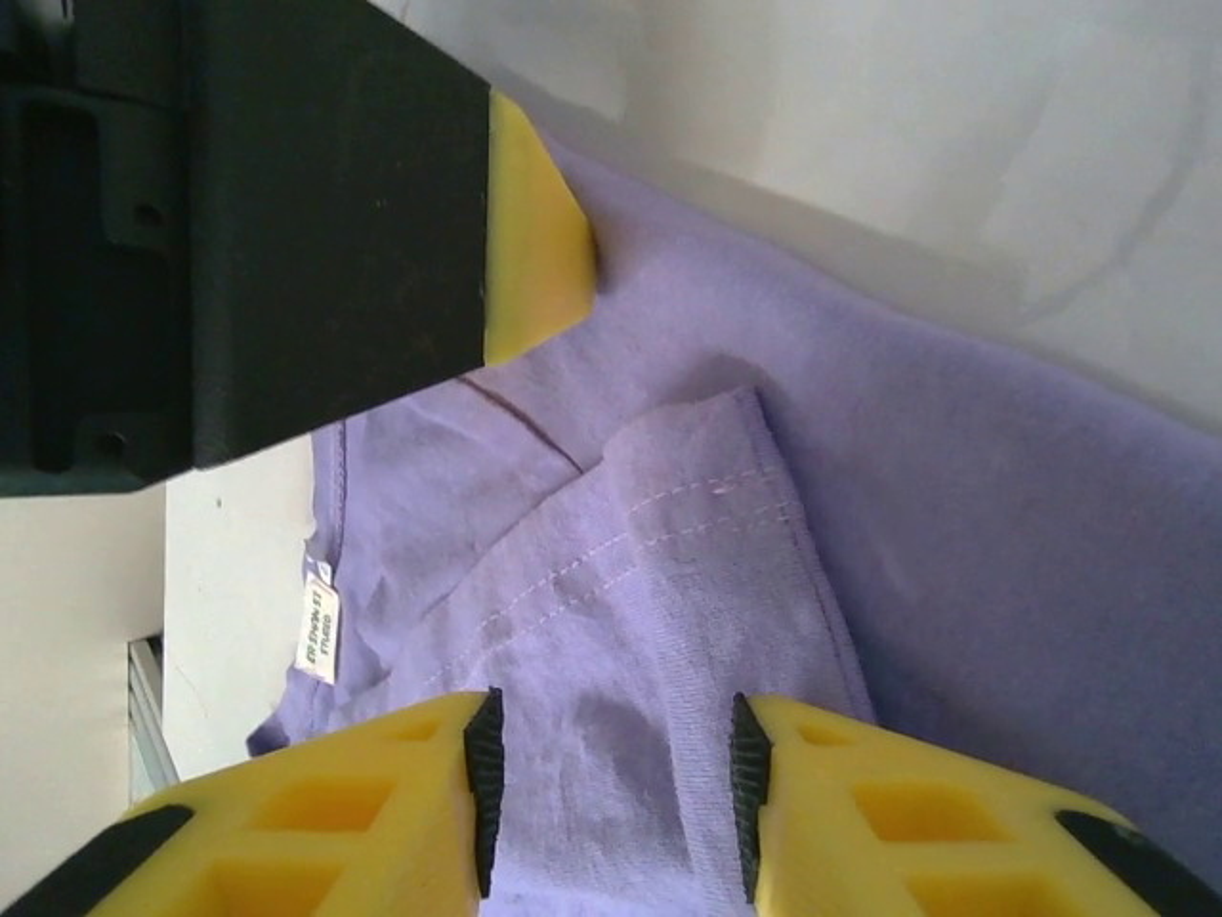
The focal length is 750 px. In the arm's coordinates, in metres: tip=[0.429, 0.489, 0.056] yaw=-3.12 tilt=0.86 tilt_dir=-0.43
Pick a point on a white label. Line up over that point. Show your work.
White label: at (319, 625)
Where the gripper would land: (745, 668)
Offset right in the picture ≈ -0.177 m
Offset up in the picture ≈ -0.042 m (measured parallel to the ground, though from here the point appears above the landing spot)
Picture right, in the arm's axes = (cos(yaw), sin(yaw)) = (cos(-3.12), sin(-3.12)) = (-1.000, -0.022)
Picture up, in the arm's axes = (-sin(yaw), cos(yaw)) = (0.022, -1.000)
Move = offset right · picture right + offset up · picture up = -0.177 · (-1.000, -0.022) + (-0.042) · (0.022, -1.000) = (0.176, 0.046) m
Goal = tip + move = (0.429, 0.489) + (0.176, 0.046) = (0.605, 0.535) m
Distance to move = √(0.176² + 0.046²) = 0.182 m
Lined up to begin with (within 0.02 m)? 0.182 ≥ 0.02, so no
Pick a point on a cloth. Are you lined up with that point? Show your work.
Cloth: at (1016, 524)
Where the gripper would land: (745, 668)
Offset right in the picture ≈ 0.034 m
Offset up in the picture ≈ 0.026 m
Picture right, in the arm's axes = (cos(yaw), sin(yaw)) = (cos(-3.12), sin(-3.12)) = (-1.000, -0.022)
Picture up, in the arm's axes = (-sin(yaw), cos(yaw)) = (0.022, -1.000)
Move = offset right · picture right + offset up · picture up = 0.034 · (-1.000, -0.022) + 0.026 · (0.022, -1.000) = (-0.033, -0.027) m
Goal = tip + move = (0.429, 0.489) + (-0.033, -0.027) = (0.396, 0.462) m
Distance to move = √((-0.033)² + (-0.027)²) = 0.043 m
Lined up (within 0.02 m)? 0.043 ≥ 0.02, so no
